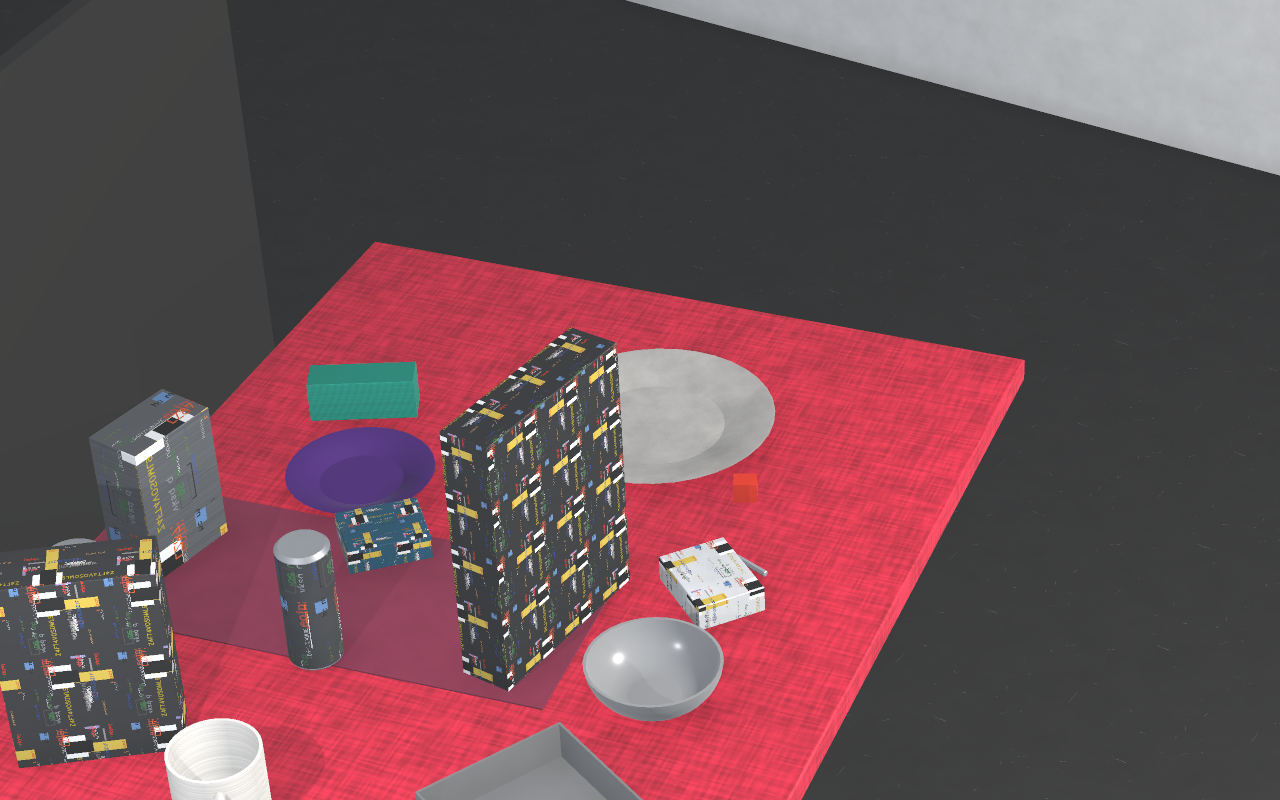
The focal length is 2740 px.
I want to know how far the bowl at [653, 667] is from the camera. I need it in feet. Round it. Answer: about 8 ft
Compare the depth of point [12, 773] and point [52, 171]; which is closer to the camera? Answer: point [12, 773]
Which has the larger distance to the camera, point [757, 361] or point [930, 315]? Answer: point [930, 315]
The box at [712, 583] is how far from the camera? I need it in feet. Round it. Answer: about 9 ft
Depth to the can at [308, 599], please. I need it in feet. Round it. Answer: about 8 ft
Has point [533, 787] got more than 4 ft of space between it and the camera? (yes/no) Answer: yes
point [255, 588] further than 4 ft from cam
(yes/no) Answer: yes
